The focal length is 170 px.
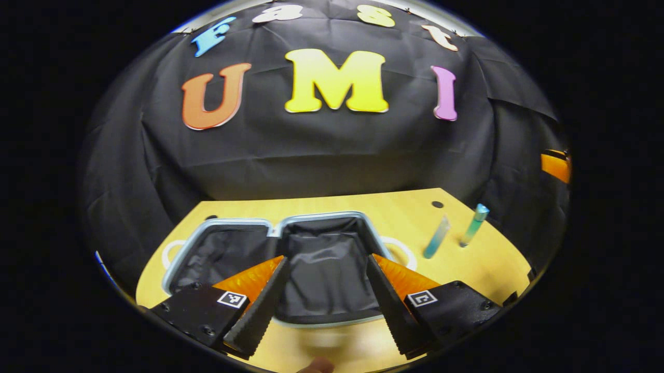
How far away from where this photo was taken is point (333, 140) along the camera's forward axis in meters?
0.512

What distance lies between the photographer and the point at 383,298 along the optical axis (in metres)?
0.083

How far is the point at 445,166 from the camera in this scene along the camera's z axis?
596 millimetres

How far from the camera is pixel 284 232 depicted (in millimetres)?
354

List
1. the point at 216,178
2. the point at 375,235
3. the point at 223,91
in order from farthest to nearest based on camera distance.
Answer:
the point at 216,178
the point at 223,91
the point at 375,235

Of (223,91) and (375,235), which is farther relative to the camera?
(223,91)

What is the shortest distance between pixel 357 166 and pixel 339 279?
41.8 cm

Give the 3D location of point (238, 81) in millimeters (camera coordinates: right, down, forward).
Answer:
(-307, -405, 369)

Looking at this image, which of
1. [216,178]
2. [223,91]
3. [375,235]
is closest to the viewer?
[375,235]

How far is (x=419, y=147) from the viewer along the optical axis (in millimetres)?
550

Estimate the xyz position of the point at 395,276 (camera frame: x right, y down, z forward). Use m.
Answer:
(0.046, 0.072, 0.096)

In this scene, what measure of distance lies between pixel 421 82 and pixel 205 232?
892 millimetres

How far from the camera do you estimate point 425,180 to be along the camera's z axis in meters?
0.623

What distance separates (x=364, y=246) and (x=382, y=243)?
0.230 ft

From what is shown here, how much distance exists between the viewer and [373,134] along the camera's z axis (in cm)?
51.6

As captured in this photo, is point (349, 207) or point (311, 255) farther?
point (349, 207)

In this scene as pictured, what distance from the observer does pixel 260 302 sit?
0.064 m

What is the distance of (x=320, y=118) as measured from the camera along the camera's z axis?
47.4 centimetres

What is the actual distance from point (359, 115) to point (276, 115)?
0.266 m

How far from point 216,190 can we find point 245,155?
215mm

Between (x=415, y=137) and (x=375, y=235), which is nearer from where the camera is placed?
(x=375, y=235)

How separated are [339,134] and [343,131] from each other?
17 millimetres

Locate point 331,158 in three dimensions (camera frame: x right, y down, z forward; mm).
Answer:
(0, -113, 541)
